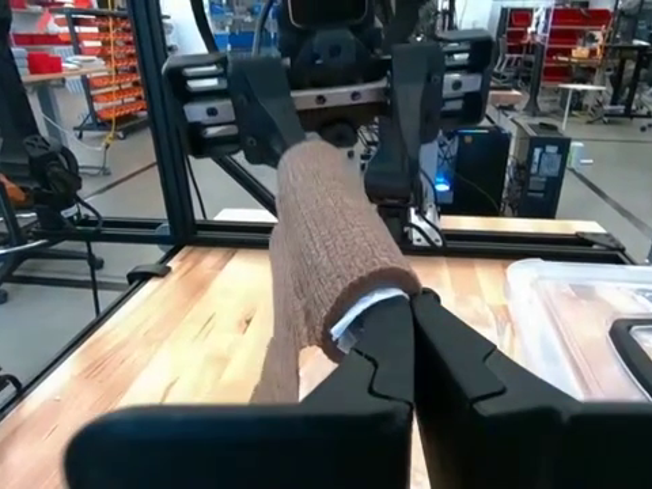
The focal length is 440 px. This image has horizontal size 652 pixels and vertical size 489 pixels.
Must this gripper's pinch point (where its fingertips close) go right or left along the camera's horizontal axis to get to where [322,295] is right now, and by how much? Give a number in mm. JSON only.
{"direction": "left", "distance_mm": 21}

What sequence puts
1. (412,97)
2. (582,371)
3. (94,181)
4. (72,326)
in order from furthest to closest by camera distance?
1. (94,181)
2. (72,326)
3. (582,371)
4. (412,97)

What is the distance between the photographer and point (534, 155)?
2.442m

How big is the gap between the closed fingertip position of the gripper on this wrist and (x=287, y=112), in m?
0.146

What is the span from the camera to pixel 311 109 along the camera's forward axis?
0.257 m

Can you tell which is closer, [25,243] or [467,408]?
[467,408]

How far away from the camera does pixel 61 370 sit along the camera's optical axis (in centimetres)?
49.8

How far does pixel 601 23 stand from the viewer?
4575 mm

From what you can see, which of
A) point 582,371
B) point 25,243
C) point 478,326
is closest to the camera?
point 582,371

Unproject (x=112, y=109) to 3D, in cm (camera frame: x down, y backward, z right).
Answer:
(-121.6, -411.7, -190.9)

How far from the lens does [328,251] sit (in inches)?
4.77

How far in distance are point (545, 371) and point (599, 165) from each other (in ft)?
13.812

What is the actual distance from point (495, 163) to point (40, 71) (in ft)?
10.060

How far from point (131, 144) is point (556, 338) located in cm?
467.5

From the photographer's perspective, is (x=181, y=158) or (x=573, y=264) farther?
(x=181, y=158)

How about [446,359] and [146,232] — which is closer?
[446,359]

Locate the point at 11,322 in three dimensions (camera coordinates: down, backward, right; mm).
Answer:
(304, -1821, -1218)

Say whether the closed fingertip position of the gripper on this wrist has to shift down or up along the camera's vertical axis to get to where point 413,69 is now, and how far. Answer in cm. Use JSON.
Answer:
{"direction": "up", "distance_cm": 10.7}

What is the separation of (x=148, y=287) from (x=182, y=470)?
26.16 inches

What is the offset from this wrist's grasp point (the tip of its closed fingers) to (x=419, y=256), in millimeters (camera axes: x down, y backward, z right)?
(1, -608, 134)

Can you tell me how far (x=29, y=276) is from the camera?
2.141 metres

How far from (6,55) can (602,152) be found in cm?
463.7

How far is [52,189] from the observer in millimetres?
776

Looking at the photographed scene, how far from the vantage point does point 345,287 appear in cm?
10.7

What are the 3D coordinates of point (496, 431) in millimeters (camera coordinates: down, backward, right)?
(22, -51, 20)

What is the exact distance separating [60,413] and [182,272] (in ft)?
0.923

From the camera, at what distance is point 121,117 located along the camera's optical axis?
170.66 inches
